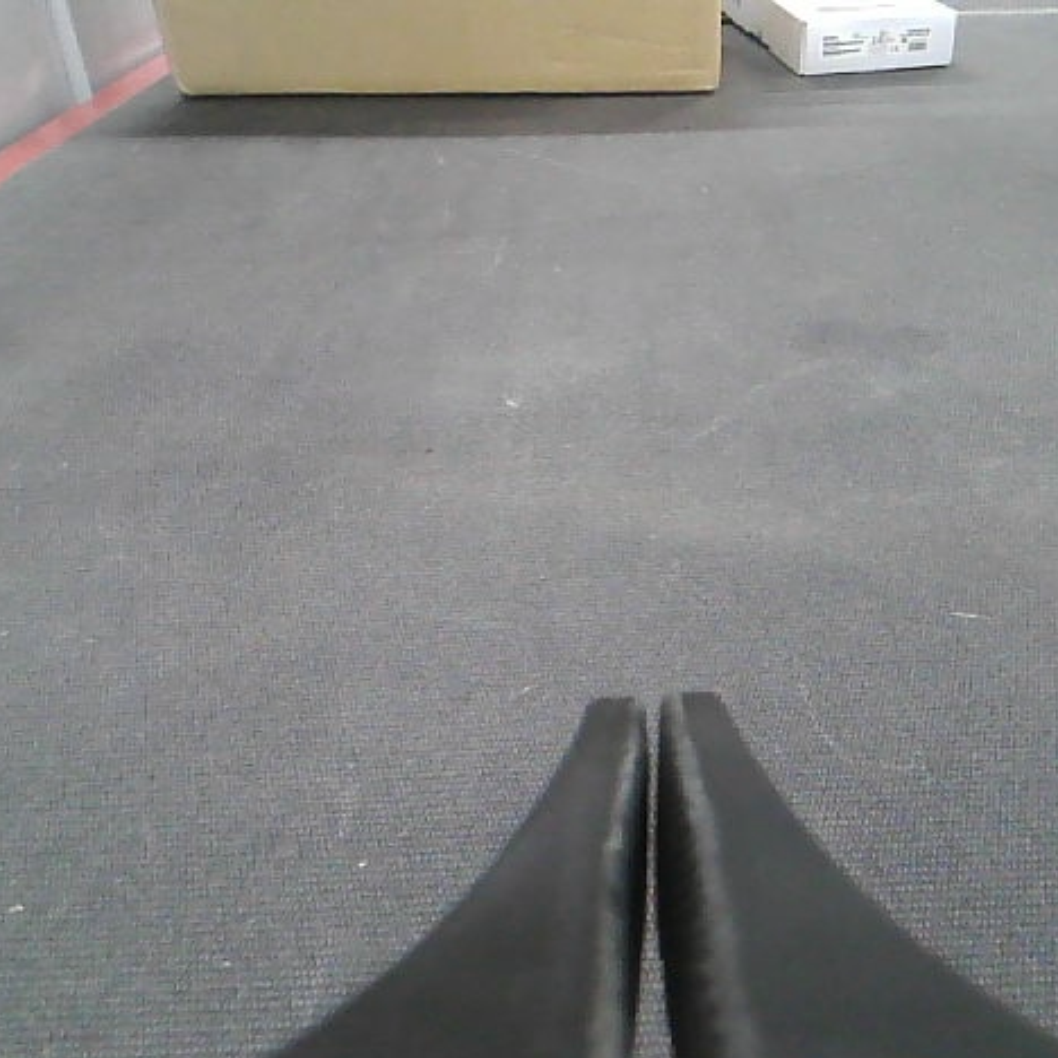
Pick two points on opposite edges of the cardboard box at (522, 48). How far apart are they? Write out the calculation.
True size ≈ 45.6 cm
Edges: (166, 48), (720, 48)
Size in pixels = 720 − 166 = 554 px
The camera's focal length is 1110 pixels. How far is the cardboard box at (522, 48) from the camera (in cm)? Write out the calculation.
Distance = focal length × true size ÷ size in pixels = 1110 × 45.6 ÷ 554 = 91.4 cm
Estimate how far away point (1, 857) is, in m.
0.28
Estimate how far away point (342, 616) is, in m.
0.36
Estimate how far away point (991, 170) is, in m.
0.75
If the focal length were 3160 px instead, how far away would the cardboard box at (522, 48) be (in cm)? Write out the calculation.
Distance = focal length × true size ÷ size in pixels = 3160 × 45.6 ÷ 554 = 260.1 cm
